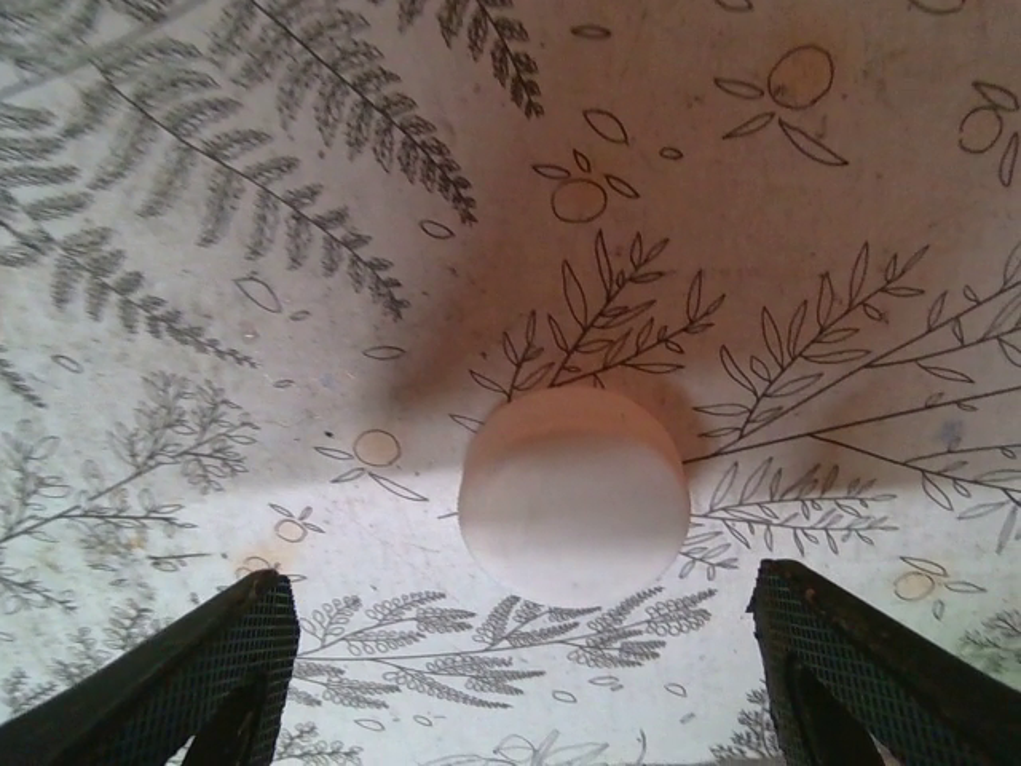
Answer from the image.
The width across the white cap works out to 3.9 cm.
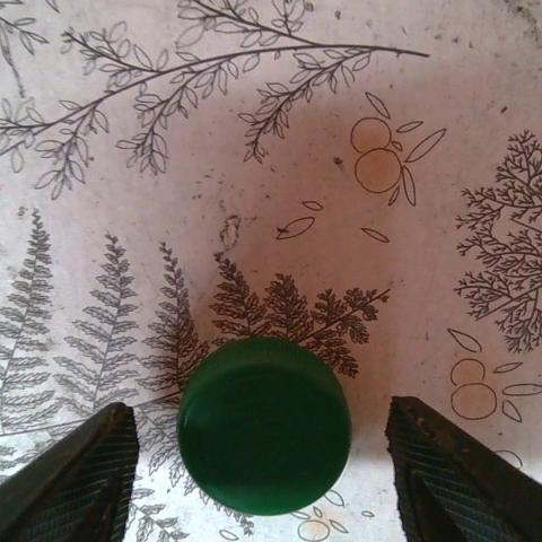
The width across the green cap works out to 3.7 cm.
